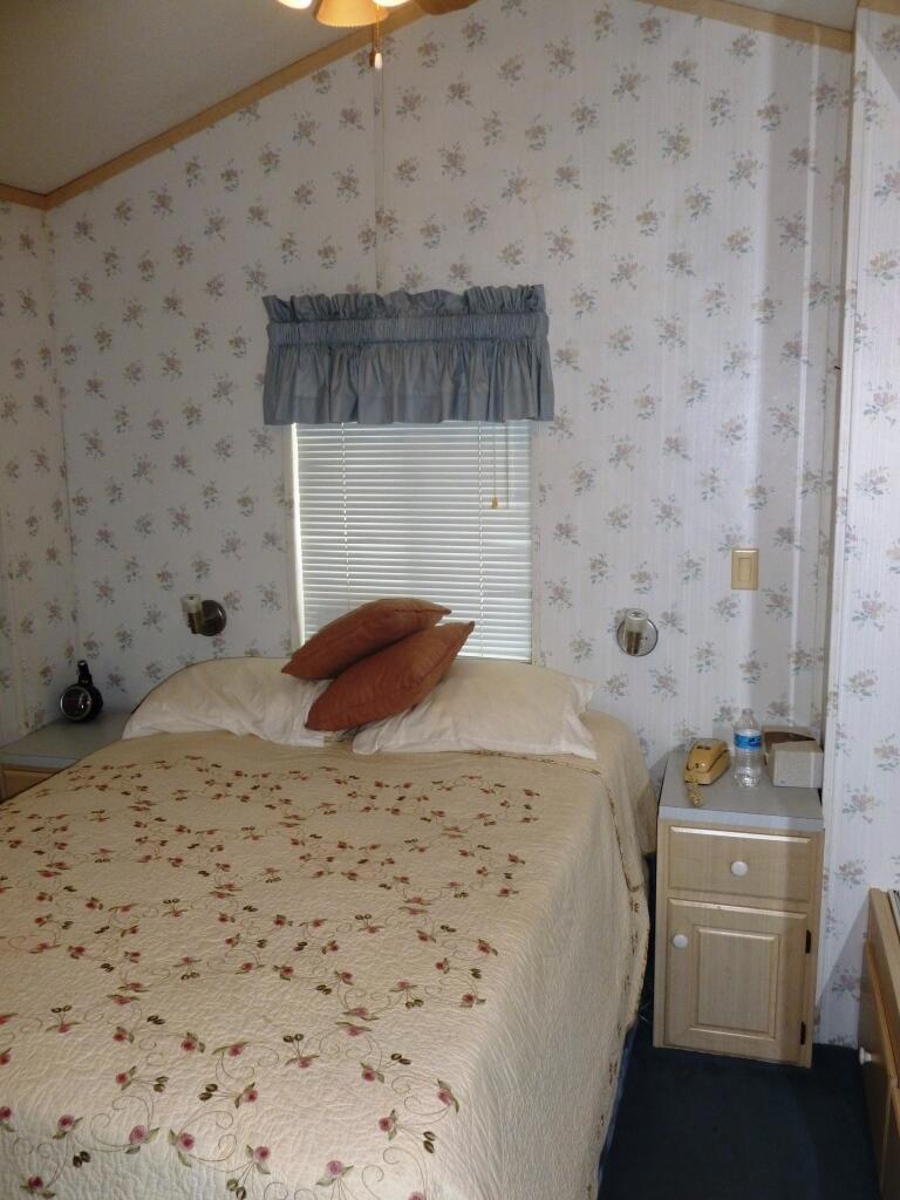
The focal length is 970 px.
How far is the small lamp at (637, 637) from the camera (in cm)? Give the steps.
Opposite edges: (637, 609), (637, 658)
Physical size ≈ 13.5 cm
Apparent size = 658 - 609 = 49 px
Distance from the camera = focal length * physical size / apparent size = 970 * 13.5 / 49 = 267.2 cm
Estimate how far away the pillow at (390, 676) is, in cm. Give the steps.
Opposite edges: (307, 717), (473, 630)
Physical size ≈ 50.8 cm
Apparent size = sqrt((473 - 307)^2 + (717 - 630)^2) = 187 px
Distance from the camera = focal length * physical size / apparent size = 970 * 50.8 / 187 = 263.5 cm
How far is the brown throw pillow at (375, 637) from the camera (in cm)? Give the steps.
Opposite edges: (286, 674), (426, 600)
Physical size ≈ 44.2 cm
Apparent size = sqrt((426 - 286)^2 + (674 - 600)^2) = 158 px
Distance from the camera = focal length * physical size / apparent size = 970 * 44.2 / 158 = 271.4 cm
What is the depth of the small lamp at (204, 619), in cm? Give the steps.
Opposite edges: (184, 616), (227, 616)
Physical size ≈ 13.2 cm
Apparent size = 227 - 184 = 43 px
Distance from the camera = focal length * physical size / apparent size = 970 * 13.2 / 43 = 297.8 cm
